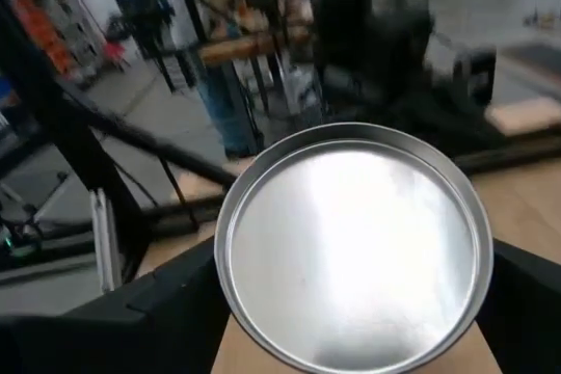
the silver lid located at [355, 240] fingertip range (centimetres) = 2.0
